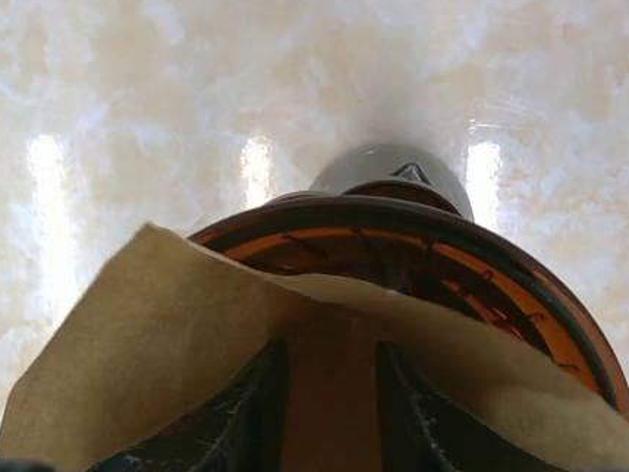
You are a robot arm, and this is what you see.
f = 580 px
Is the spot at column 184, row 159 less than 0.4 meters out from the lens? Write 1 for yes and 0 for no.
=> 1
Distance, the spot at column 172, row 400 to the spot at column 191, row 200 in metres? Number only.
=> 0.206
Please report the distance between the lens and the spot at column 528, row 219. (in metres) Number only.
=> 0.292
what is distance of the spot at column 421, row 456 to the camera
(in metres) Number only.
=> 0.078
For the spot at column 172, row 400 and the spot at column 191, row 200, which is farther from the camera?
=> spot at column 191, row 200
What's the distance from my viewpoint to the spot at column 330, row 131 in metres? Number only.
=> 0.296
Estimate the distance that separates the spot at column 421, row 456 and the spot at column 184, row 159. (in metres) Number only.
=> 0.257
